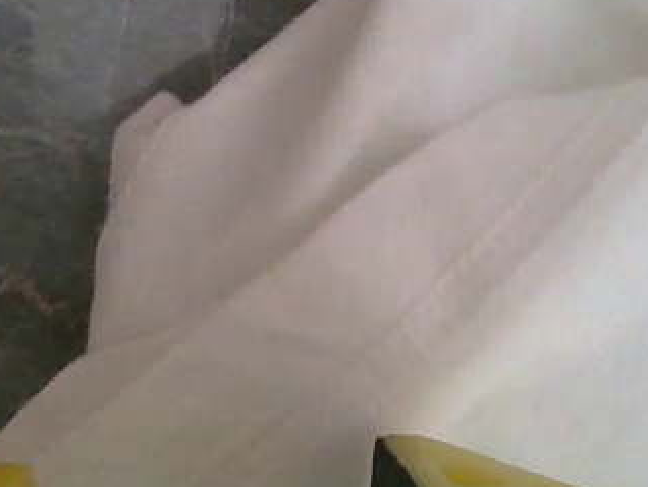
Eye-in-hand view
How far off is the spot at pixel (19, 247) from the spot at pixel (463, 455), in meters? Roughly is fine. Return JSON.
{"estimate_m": 0.06}

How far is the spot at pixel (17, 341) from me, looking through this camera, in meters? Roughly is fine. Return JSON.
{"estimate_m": 0.11}

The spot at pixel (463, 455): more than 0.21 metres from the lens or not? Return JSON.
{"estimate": false}

